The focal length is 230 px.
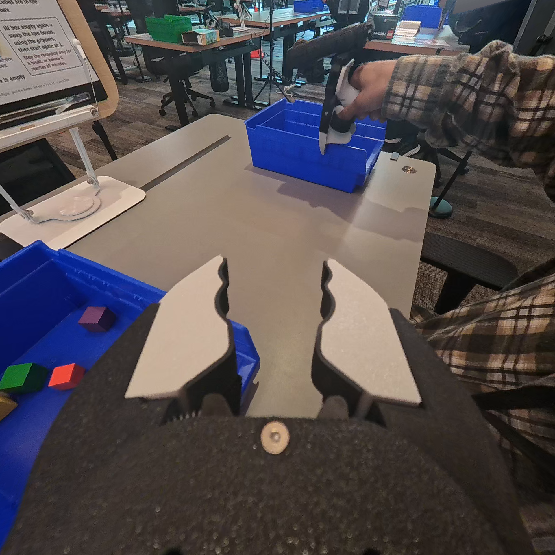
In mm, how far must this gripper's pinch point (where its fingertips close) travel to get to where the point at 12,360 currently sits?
367

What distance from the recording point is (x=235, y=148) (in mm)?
665

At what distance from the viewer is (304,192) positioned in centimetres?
53.6

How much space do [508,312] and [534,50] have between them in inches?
64.66

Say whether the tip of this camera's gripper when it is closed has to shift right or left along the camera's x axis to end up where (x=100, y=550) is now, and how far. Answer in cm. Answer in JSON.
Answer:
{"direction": "left", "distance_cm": 2.7}

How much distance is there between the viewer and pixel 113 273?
0.25 meters

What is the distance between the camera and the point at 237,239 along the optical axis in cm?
43.5

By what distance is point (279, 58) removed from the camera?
3947 millimetres

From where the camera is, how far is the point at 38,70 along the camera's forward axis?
33.5 centimetres

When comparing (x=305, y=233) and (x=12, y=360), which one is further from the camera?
(x=305, y=233)

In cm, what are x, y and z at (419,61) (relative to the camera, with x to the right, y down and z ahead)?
(19.3, -29.3, 31.6)

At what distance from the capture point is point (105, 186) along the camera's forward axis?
525 millimetres

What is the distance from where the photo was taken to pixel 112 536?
0.04 metres

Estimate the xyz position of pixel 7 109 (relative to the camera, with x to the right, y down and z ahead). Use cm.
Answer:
(-36.9, -23.0, 31.9)

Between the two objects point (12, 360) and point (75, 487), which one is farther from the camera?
point (12, 360)

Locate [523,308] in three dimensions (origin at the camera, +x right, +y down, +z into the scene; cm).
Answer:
(28.2, 3.6, 26.7)

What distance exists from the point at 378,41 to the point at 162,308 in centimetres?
189.9

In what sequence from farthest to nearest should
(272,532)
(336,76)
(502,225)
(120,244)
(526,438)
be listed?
(502,225) → (120,244) → (336,76) → (526,438) → (272,532)

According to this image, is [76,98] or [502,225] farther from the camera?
[502,225]

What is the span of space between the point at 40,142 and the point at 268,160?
1.05 m

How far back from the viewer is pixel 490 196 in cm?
187.0

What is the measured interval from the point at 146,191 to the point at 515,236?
2187mm

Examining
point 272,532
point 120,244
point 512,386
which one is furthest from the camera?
point 120,244

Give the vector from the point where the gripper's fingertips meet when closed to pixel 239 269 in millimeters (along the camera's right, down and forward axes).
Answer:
(-63, -3, 247)

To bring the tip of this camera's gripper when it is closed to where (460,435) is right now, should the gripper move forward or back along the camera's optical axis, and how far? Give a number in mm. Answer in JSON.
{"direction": "back", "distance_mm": 89}

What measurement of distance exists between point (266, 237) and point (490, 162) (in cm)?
290.1

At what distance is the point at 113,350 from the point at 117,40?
6253 mm
